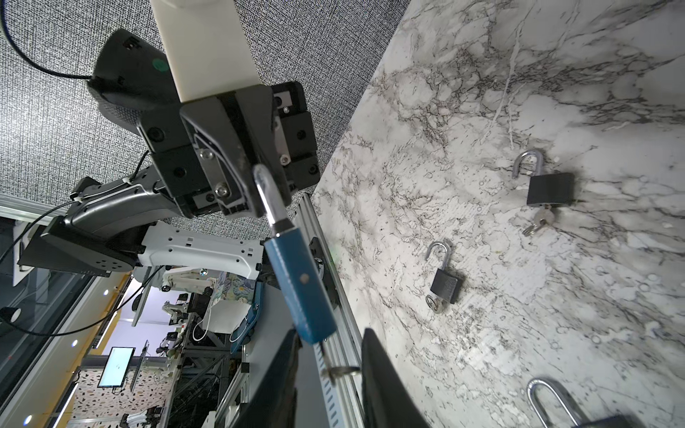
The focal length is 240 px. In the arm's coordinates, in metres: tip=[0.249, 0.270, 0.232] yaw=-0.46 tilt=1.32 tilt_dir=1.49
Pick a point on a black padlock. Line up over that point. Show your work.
Black padlock: pixel (550, 189)
Where the gripper would land: (553, 369)
Gap right in the image ≈ 0.064 m
Gap up in the image ≈ 0.127 m
Image right, in the arm's axes = (cos(yaw), sin(yaw)) = (cos(-0.46), sin(-0.46)) = (0.896, -0.444)
Image up, in the arm's axes = (-sin(yaw), cos(yaw)) = (0.444, 0.896)
Move = gap right × image right + gap up × image up = 0.064 × (0.896, -0.444) + 0.127 × (0.444, 0.896) = (0.114, 0.085) m
Goal = tip + move = (0.249, 0.270) + (0.114, 0.085) = (0.363, 0.355) m
Length of the move = √(0.114² + 0.085²) = 0.142 m
Lined up before the move (within 0.02 m)? 0.142 ≥ 0.02, so no
